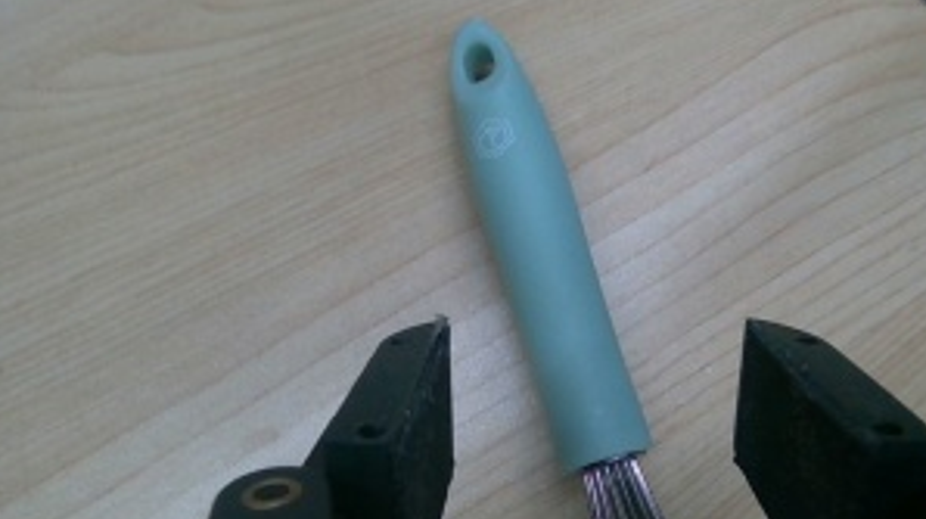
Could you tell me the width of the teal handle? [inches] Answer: 0.9
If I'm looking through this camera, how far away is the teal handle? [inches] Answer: 6.5
